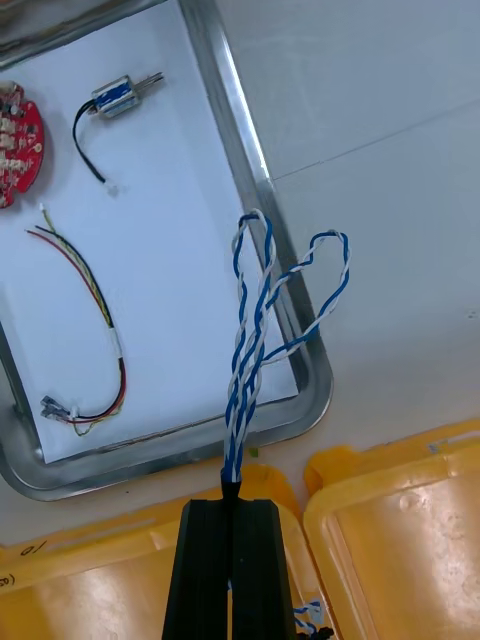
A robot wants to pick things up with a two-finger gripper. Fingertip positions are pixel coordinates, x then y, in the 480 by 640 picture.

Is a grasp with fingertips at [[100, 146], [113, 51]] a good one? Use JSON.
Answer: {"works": true}

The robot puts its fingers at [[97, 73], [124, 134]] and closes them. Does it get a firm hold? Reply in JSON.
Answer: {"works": true}

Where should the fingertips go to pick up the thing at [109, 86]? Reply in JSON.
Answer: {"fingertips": [[91, 82], [114, 133]]}

